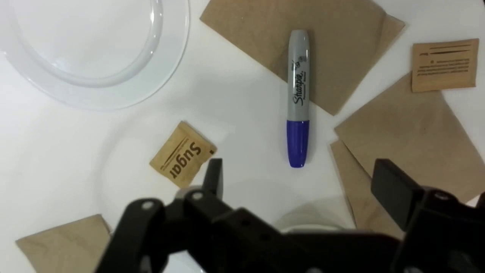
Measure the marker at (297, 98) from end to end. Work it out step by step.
Physical span ≈ 13.7 cm
Endpoints: (296, 167), (300, 29)
Apparent span = √((300 − 296)² + (167 − 29)²) = 138 px
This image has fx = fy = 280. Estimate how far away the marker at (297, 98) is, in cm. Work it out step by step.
Depth = focal length × physical span ÷ apparent span = 280 × 13.7 ÷ 138 = 27.8 cm
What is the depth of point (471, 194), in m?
0.31
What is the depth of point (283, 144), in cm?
29.8
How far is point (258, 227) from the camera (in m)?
0.09
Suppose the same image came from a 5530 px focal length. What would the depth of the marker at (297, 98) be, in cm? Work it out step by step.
Depth = focal length × physical span ÷ apparent span = 5530 × 13.7 ÷ 138 = 549.0 cm
